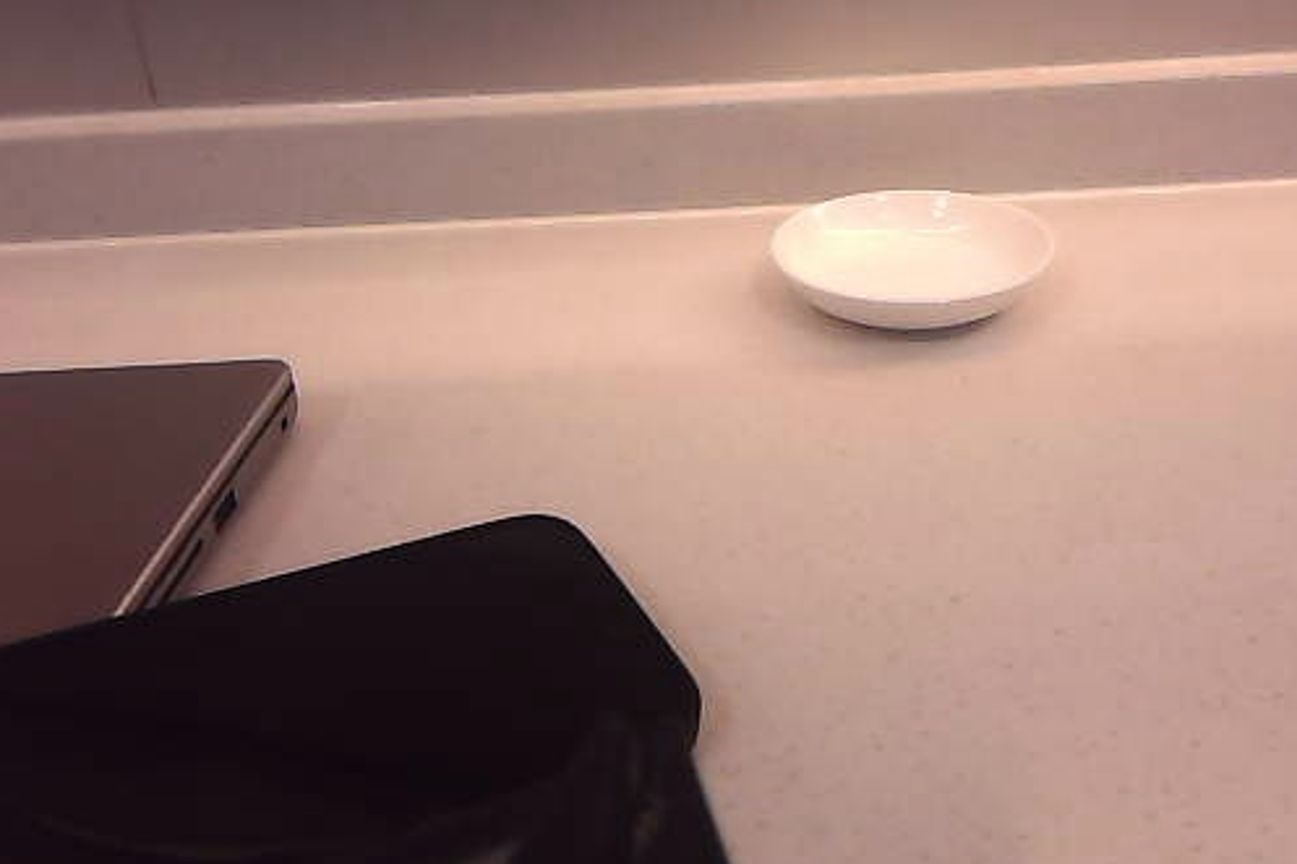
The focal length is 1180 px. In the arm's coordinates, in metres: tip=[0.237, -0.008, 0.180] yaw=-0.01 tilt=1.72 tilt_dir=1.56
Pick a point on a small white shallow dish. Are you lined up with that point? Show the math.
Small white shallow dish: pixel (912, 254)
Where the gripper would land if it went straight down: below the picture
Offset right in the picture ≈ 0.057 m
Offset up in the picture ≈ 0.350 m
Picture right, in the arm's axes = (cos(yaw), sin(yaw)) = (cos(-0.01), sin(-0.01)) = (1.000, -0.010)
Picture up, in the arm's axes = (-sin(yaw), cos(yaw)) = (0.010, 1.000)
Move = offset right × picture right + offset up × picture up = 0.057 × (1.000, -0.010) + 0.350 × (0.010, 1.000) = (0.060, 0.349) m
New position = tip + move = (0.237, -0.008) + (0.060, 0.349) = (0.297, 0.341) m
Length of the move = √(0.060² + 0.349²) = 0.354 m
Lined up (within 0.02 m)? 0.354 ≥ 0.02, so no
